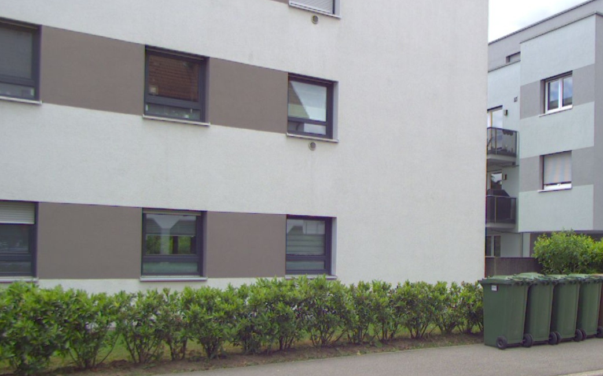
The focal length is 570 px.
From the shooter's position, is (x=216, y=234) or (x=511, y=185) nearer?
(x=216, y=234)

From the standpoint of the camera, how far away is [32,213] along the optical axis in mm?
10496

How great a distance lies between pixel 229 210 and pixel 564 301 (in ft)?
21.9

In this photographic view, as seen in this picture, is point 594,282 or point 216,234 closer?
point 594,282

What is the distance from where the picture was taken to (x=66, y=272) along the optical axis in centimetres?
1055

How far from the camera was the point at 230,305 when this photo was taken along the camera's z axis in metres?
7.17

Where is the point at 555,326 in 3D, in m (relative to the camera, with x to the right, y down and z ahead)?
(4.09, 2.13, 8.75)

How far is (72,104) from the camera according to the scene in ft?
35.6

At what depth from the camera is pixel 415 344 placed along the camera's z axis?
8034mm

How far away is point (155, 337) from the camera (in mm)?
6918

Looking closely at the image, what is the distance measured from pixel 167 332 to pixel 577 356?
18.1 ft

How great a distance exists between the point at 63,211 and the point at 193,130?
2.88 meters

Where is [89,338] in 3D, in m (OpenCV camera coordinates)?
(-2.37, 1.63, 6.45)

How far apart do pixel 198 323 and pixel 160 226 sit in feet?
16.8

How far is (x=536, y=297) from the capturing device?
8580mm

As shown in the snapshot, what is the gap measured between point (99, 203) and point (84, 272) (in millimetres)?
1262

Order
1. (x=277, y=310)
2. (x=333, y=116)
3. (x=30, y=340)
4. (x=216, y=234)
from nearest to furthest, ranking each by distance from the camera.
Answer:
(x=30, y=340) → (x=277, y=310) → (x=216, y=234) → (x=333, y=116)

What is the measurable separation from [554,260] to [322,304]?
32.6 ft

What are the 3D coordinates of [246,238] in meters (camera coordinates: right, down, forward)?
(-1.15, 1.05, 12.16)

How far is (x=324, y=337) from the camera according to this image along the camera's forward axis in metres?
8.27

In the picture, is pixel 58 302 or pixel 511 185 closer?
pixel 58 302

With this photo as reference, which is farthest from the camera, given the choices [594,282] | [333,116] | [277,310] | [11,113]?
[333,116]

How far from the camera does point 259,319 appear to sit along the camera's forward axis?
24.1 ft
